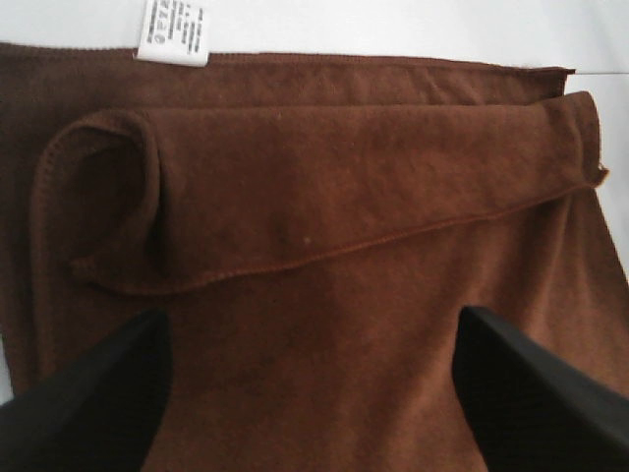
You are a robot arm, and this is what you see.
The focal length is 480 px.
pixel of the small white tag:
(x=172, y=29)
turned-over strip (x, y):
(x=334, y=197)
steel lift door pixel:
Steel lift door not visible
